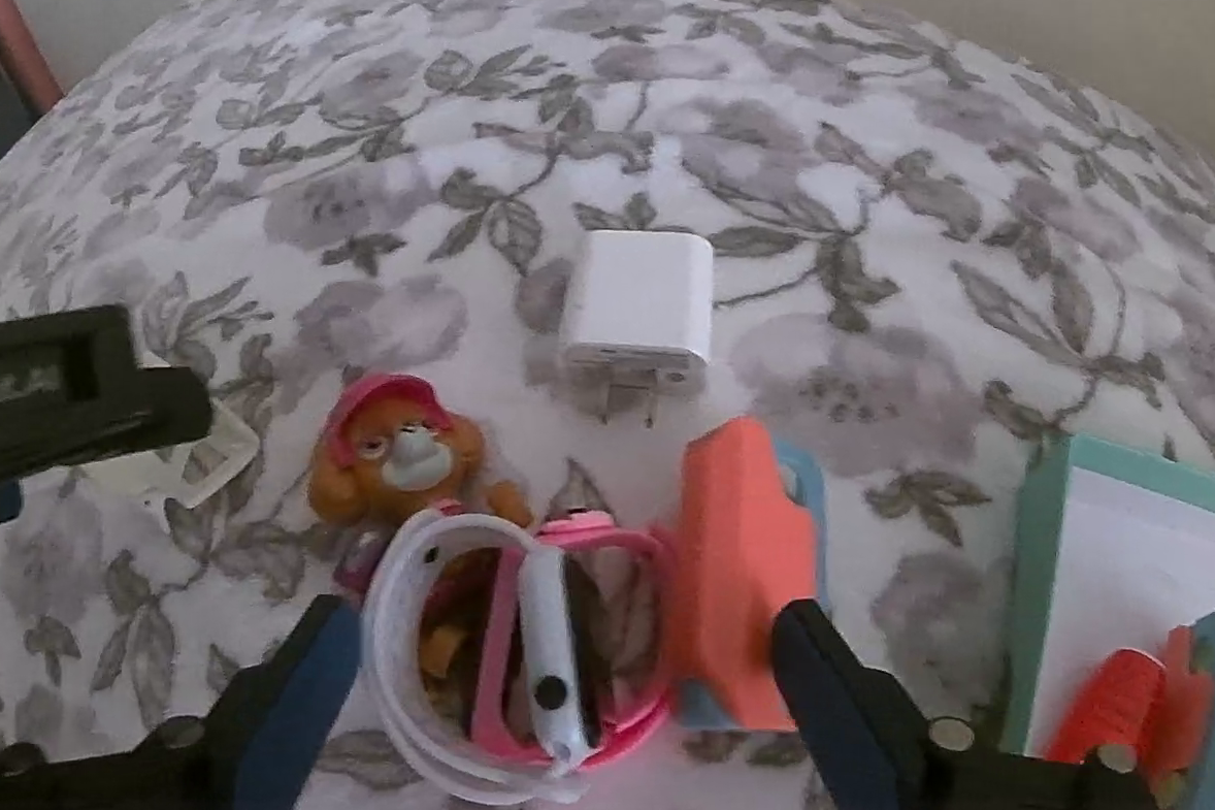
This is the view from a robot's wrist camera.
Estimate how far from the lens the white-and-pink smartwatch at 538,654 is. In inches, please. 4.2 in
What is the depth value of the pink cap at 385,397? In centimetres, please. 15.6 cm
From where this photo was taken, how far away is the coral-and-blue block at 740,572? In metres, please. 0.123 m
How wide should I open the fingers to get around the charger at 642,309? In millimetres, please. 39 mm
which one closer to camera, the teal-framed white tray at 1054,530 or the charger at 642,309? The teal-framed white tray
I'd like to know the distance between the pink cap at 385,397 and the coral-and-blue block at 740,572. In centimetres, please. 9.4 cm
